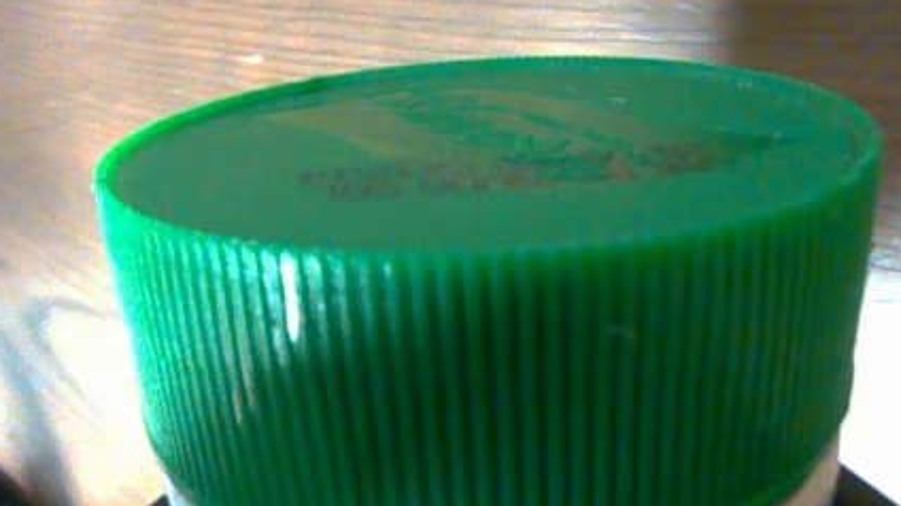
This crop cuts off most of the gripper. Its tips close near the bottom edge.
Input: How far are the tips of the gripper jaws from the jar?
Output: 2.2 in
